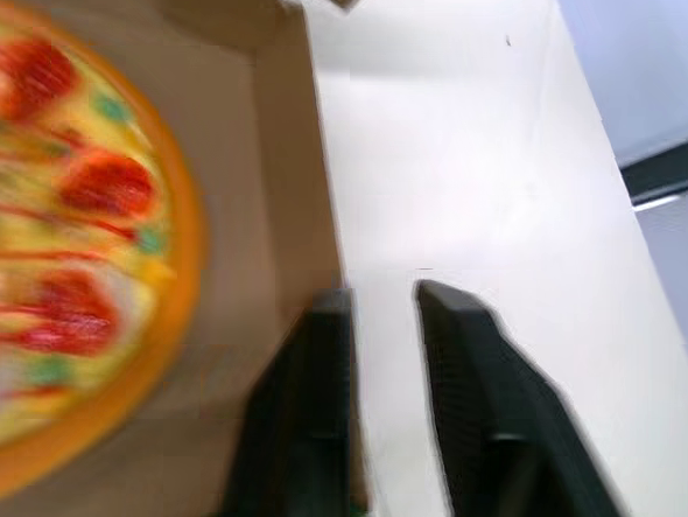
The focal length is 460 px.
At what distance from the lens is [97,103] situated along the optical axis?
165 millimetres

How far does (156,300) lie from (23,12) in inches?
4.57

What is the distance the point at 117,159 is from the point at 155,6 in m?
0.077

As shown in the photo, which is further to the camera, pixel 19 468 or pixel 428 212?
pixel 428 212

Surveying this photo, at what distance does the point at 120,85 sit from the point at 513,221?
0.257 meters

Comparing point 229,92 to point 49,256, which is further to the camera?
point 229,92

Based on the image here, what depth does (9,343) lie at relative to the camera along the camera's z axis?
129 millimetres

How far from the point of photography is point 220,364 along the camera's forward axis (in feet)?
0.586

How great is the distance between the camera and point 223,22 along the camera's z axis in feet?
0.673

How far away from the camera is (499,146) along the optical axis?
339 mm

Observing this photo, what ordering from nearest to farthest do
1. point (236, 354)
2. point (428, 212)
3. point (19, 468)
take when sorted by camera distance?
point (19, 468)
point (236, 354)
point (428, 212)

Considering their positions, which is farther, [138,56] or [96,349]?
[138,56]

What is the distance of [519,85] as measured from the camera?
1.257 feet

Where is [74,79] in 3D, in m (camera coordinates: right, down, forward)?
(-0.096, -0.063, 0.162)

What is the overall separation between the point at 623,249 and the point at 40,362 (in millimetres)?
454

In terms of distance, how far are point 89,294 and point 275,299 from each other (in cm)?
7.4

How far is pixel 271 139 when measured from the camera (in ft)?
0.694

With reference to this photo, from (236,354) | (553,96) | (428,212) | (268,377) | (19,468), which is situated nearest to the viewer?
(268,377)

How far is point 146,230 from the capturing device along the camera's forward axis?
0.163 metres

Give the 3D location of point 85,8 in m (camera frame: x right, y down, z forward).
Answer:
(-0.104, -0.101, 0.184)

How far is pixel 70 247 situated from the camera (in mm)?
146

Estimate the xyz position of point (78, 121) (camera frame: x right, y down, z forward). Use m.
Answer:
(-0.092, -0.047, 0.159)

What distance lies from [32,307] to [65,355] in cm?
1.7
